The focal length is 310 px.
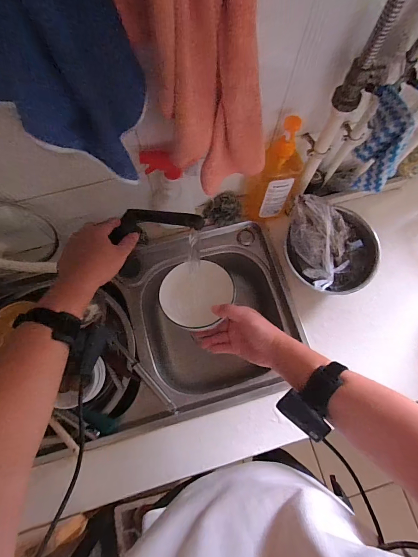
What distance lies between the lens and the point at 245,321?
48.4 cm

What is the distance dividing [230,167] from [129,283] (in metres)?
0.356

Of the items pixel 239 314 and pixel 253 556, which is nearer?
pixel 253 556

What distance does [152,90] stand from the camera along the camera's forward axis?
0.374m

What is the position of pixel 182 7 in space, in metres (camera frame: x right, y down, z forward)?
(-0.024, -0.252, 0.288)

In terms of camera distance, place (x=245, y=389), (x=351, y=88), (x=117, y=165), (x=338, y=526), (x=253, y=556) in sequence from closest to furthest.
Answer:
1. (x=253, y=556)
2. (x=338, y=526)
3. (x=117, y=165)
4. (x=351, y=88)
5. (x=245, y=389)

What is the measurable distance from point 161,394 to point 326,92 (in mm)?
637

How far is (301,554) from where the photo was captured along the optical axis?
0.827 feet

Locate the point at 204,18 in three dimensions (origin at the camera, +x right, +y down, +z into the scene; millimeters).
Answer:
(-5, -254, 303)

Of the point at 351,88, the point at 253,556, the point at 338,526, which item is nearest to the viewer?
the point at 253,556

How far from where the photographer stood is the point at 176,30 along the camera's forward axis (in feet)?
0.990

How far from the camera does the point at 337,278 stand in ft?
2.264

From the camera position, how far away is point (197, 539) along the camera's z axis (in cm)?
28.2

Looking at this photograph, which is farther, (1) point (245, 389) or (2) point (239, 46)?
(1) point (245, 389)

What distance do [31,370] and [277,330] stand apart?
329 millimetres

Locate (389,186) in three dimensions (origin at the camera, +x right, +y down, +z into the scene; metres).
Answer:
(0.454, -0.233, 0.779)

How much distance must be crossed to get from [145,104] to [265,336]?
35.9 cm

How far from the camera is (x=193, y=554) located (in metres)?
0.265

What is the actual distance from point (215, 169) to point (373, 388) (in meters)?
0.388

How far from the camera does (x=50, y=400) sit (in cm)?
34.2

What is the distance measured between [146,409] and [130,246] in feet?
1.169

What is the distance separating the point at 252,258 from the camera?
75.5 cm

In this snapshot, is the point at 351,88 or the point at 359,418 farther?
the point at 351,88
